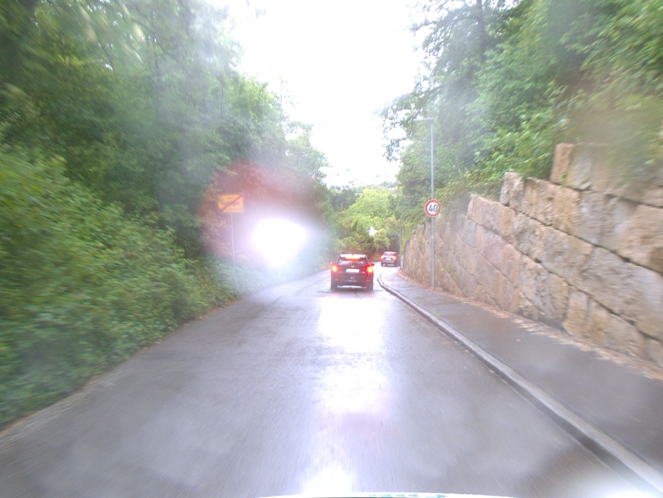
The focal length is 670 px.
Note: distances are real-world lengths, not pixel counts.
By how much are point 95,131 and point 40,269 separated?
31.9ft

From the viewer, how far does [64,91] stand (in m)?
18.7

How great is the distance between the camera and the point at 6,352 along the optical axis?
605cm

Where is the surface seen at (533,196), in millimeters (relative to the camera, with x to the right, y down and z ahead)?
(4019, -985, 13178)

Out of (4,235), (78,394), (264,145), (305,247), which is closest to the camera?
(78,394)

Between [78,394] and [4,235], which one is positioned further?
[4,235]

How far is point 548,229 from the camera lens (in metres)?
11.9

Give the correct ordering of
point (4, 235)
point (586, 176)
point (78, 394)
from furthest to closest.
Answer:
1. point (586, 176)
2. point (4, 235)
3. point (78, 394)

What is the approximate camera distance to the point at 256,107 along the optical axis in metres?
25.2

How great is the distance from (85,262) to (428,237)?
21.1m

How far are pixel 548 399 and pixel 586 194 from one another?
4783mm

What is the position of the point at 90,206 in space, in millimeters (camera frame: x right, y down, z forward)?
(-4832, -816, 13653)

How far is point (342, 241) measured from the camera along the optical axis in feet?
253

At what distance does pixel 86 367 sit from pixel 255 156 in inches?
735

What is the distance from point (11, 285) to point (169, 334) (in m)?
3.54

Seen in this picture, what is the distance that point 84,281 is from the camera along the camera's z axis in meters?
9.84

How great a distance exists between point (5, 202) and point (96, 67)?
10.9 ft

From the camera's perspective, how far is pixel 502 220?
15.5 metres

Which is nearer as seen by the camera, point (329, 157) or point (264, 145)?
point (264, 145)

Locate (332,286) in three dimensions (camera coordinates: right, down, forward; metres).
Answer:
(0.06, 1.39, 26.47)

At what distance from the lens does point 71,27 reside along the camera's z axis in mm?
5817

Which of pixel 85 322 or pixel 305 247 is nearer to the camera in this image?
pixel 85 322

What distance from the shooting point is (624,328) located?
850 cm
